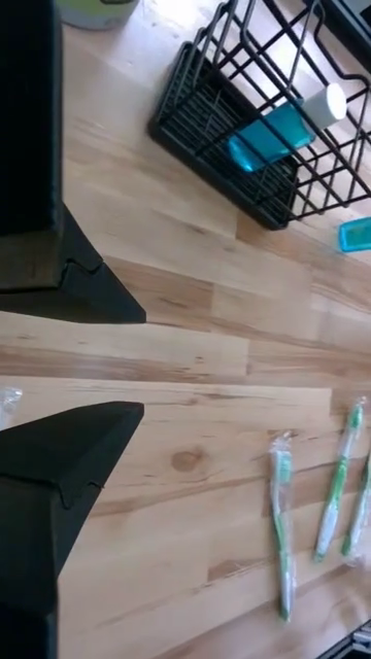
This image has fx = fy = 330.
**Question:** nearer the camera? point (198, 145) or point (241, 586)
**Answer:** point (198, 145)

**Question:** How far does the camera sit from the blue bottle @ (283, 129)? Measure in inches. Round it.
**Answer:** roughly 9in

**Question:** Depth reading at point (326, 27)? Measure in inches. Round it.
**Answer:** roughly 15in

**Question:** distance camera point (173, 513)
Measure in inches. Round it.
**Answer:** roughly 11in

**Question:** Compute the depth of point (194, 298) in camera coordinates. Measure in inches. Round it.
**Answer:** roughly 11in

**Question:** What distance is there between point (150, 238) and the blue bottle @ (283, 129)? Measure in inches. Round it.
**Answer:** roughly 5in

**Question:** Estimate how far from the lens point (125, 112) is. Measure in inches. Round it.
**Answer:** roughly 9in

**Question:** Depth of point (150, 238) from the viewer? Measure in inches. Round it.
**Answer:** roughly 10in

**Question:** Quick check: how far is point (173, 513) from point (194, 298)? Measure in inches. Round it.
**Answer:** roughly 7in

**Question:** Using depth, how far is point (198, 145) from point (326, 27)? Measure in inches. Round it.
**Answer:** roughly 11in

